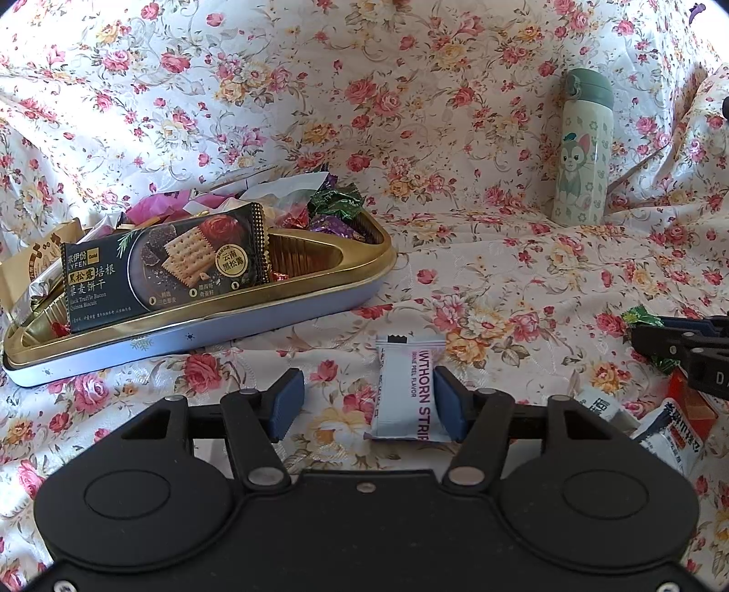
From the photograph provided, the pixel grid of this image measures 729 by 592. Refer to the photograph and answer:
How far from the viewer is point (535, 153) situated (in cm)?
35.4

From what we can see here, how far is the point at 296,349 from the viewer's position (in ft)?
0.58

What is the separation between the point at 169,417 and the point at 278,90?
0.28 metres

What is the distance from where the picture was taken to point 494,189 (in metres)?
0.38

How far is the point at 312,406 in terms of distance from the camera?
0.499ft

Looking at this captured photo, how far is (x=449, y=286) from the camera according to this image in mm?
224

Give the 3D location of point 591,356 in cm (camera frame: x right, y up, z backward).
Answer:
(13.4, -3.6, -16.9)

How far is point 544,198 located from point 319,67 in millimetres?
307

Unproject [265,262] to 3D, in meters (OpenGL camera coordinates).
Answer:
(-0.060, 0.020, -0.192)

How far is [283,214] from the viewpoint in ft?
0.70

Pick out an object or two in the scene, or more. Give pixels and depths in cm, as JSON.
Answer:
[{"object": "gold-rimmed tin", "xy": [255, 310], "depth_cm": 16.9}, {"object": "black biscuit packet", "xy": [164, 269], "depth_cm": 16.2}, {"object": "white hawthorn strip packet", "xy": [405, 387], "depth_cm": 14.0}, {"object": "pale green cat-print bottle", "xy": [582, 150], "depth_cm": 28.9}]

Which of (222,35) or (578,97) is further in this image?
(578,97)

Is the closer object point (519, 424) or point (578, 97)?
point (519, 424)

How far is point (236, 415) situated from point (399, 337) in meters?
0.11

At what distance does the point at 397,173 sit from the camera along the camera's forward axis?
0.36m

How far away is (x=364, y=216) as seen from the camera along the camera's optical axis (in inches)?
9.42

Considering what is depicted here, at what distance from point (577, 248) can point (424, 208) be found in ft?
0.53

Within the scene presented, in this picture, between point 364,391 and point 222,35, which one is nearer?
point 364,391
